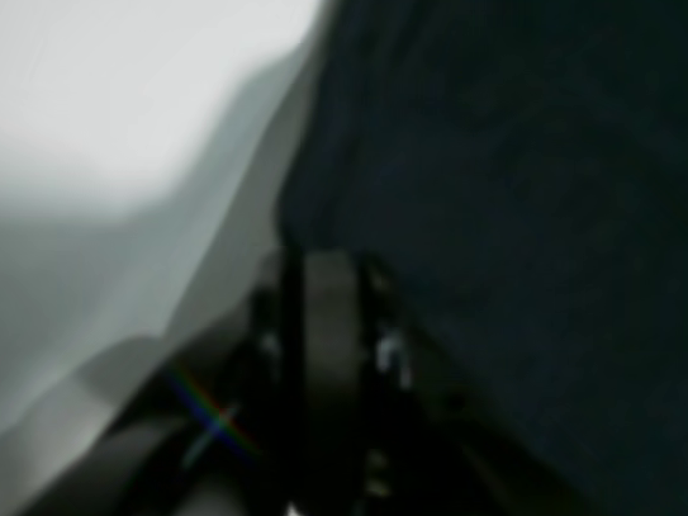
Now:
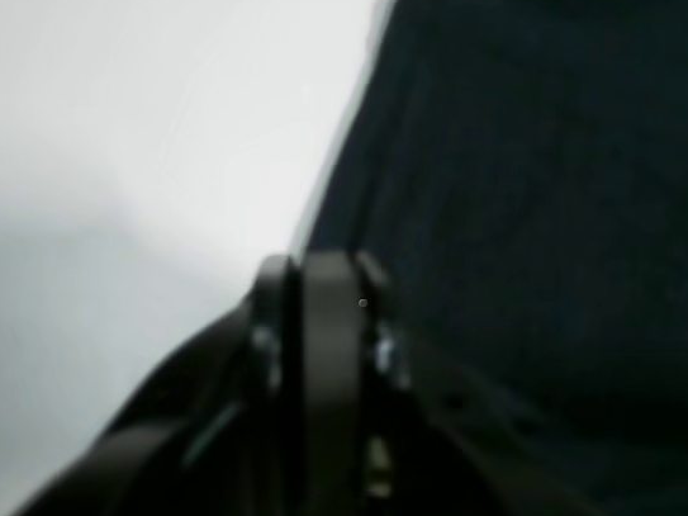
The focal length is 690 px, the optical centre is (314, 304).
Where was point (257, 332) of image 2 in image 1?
on the gripper
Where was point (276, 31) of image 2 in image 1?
out of view
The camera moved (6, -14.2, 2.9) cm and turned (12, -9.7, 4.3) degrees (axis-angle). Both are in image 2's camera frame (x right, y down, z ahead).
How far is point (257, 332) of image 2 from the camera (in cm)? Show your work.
Same point in image 1: it moves with the camera, so can't triangulate
Estimated depth ≈ 9.6 cm
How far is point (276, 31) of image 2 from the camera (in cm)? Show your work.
Same point in image 1: out of view, so can't triangulate
Estimated depth ≈ 21.8 cm
